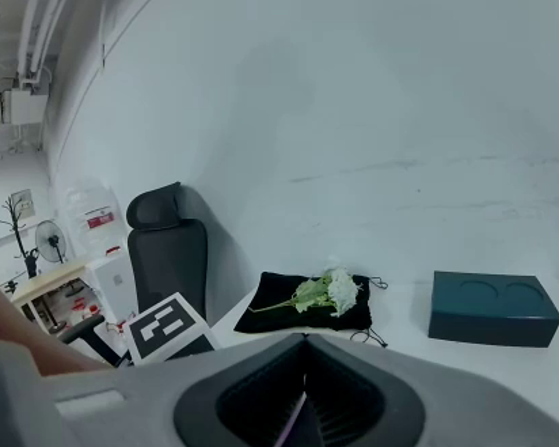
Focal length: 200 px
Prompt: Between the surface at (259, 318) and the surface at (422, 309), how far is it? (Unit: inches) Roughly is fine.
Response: 15

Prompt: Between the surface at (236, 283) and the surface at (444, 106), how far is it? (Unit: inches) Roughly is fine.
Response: 33

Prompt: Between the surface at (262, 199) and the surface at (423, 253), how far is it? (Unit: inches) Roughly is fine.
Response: 19

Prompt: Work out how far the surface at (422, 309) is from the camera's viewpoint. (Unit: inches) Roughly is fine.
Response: 14

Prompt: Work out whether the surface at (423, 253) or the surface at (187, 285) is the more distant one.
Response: surface at (187, 285)

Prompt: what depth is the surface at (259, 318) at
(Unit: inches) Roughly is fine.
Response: 18

